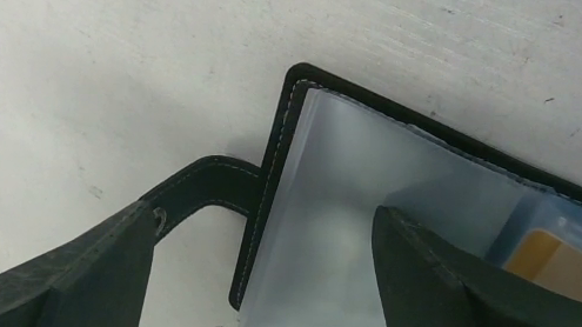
If the gold credit card seen at (548, 261) swapped spots with whatever lies at the centre of the frame, would the centre item head left or right?
Answer: right
Would an arrow drawn from the gripper pointing toward the gold credit card seen at (548, 261) aim to the left or right?
Answer: right
